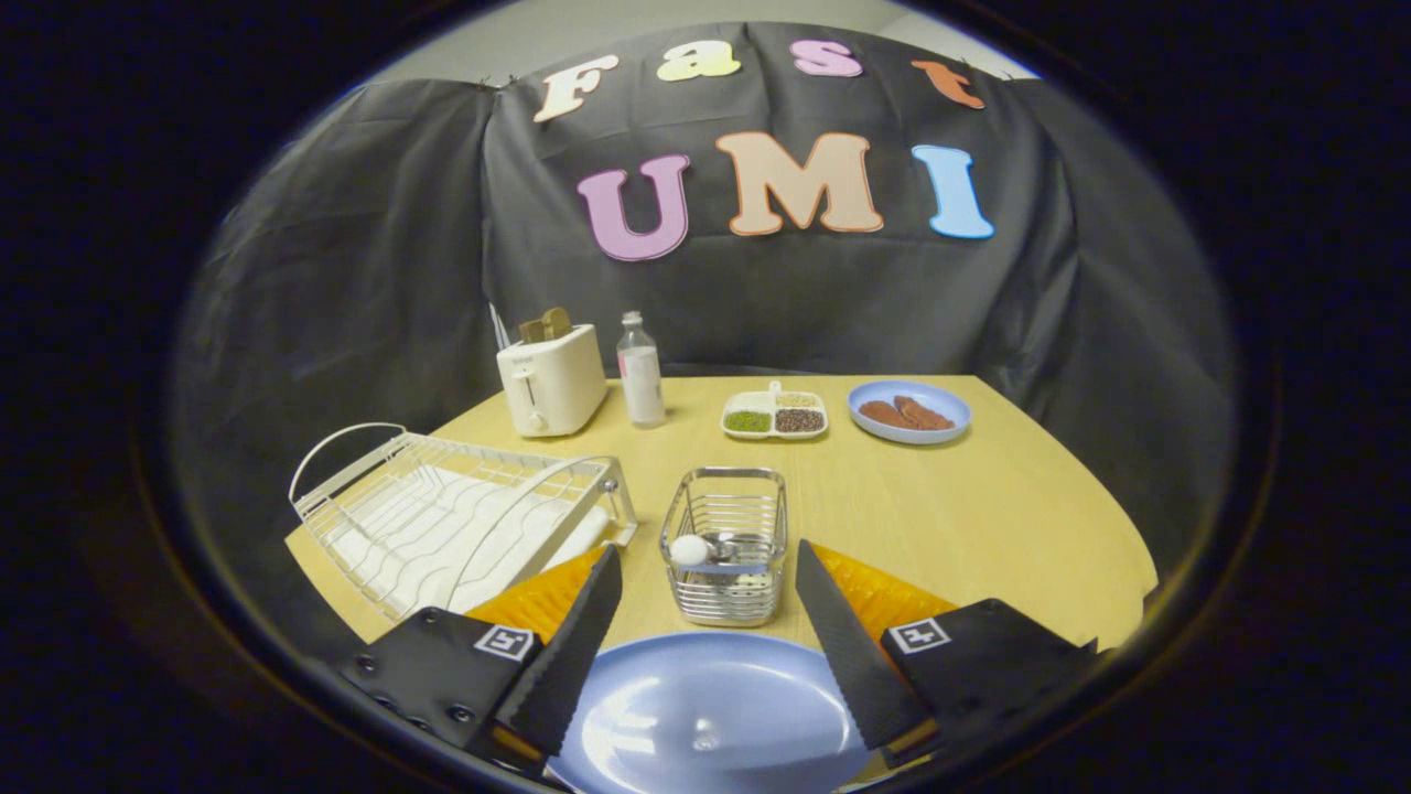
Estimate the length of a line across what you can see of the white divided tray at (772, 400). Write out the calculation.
Real size ~ 16.1 cm
Opposite edges: (724, 408), (826, 411)
Apparent size = sqrt((826 - 724)**2 + (411 - 408)**2) = 102 px
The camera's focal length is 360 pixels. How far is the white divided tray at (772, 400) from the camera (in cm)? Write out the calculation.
Depth = focal length * real size / apparent size = 360 * 16.1 / 102 = 56.8 cm
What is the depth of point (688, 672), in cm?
18.5
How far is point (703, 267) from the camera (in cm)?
80.3
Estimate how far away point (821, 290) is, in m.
0.753
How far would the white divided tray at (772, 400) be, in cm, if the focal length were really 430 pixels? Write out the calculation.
Depth = focal length * real size / apparent size = 430 * 16.1 / 102 = 67.9 cm
